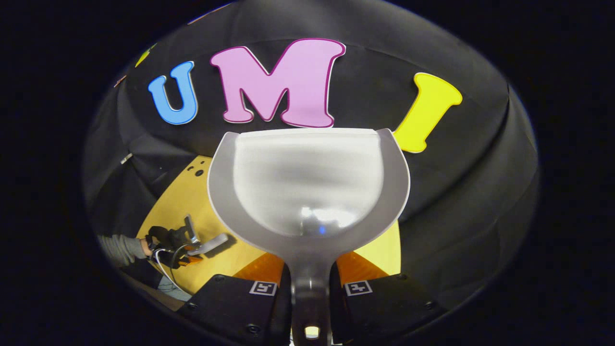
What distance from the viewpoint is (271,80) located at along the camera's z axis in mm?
279

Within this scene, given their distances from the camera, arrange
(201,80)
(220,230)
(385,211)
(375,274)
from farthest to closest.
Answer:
(220,230) → (201,80) → (385,211) → (375,274)

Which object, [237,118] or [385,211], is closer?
[385,211]

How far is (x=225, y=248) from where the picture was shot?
15.46 inches

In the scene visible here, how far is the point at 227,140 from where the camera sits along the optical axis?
6.47 inches

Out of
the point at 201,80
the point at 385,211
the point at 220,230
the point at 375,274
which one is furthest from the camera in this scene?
the point at 220,230

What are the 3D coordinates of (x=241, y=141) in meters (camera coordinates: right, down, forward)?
(-0.085, -0.051, 0.179)

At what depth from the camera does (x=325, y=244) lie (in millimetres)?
134

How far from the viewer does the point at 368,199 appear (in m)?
0.161

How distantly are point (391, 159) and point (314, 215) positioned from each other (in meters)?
0.113

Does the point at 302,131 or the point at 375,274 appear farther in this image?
the point at 302,131

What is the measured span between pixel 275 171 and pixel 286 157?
2.3 cm

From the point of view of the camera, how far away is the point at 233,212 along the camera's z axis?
0.456ft

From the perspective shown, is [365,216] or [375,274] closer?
[375,274]

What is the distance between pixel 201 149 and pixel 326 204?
0.711 m

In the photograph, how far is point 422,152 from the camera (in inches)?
13.39

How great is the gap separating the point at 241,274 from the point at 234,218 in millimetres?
65

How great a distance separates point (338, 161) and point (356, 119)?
20.4cm

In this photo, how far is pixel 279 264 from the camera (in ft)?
0.330

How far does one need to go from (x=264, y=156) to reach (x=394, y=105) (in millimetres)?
279

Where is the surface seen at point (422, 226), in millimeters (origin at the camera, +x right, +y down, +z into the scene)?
(492, 241, 497)

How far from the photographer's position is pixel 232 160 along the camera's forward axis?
171 millimetres

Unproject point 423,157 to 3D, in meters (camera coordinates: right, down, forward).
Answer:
(0.336, -0.064, 0.354)
